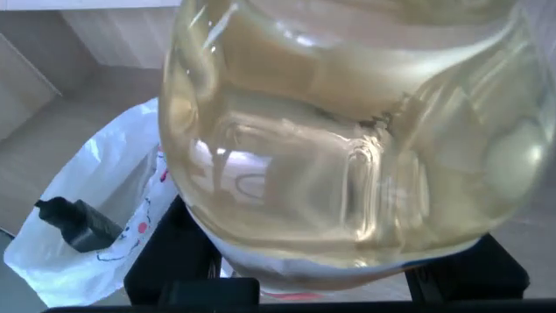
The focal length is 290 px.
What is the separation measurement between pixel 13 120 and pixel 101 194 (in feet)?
1.434

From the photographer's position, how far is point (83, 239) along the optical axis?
0.348 m

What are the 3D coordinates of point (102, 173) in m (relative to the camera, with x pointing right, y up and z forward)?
(-0.299, -0.028, 0.483)

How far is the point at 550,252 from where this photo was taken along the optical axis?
1.003ft

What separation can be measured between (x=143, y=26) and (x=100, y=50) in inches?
8.93

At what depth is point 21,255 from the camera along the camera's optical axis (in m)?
0.376

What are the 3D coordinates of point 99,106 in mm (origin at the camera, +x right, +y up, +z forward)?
(-444, 124, 702)

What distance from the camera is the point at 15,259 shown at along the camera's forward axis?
1.205 ft

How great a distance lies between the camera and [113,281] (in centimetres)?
38.0

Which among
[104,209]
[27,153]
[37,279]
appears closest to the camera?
[37,279]

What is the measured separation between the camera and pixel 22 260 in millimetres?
368

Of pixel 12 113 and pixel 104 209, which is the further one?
pixel 12 113

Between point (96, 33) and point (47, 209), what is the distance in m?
0.583

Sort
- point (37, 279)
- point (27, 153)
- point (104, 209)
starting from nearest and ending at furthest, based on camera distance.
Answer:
point (37, 279), point (104, 209), point (27, 153)

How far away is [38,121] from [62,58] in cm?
17.6

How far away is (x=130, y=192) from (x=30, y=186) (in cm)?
24.6

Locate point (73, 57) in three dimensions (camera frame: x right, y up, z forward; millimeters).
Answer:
(-552, 267, 759)

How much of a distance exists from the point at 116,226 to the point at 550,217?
56.6cm

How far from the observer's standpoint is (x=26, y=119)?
2.348ft

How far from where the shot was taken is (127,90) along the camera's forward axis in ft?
2.378

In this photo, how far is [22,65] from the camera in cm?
68.5

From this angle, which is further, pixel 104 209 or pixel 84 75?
pixel 84 75

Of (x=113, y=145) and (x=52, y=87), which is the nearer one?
(x=113, y=145)
